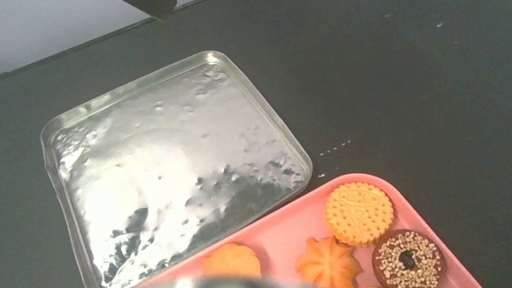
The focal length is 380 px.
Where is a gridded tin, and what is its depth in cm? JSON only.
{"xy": [174, 157], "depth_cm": 31.9}
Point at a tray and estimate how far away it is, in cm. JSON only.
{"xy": [277, 235], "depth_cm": 27.3}
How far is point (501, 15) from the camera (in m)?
0.405
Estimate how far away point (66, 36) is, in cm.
45.9
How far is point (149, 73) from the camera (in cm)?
38.4
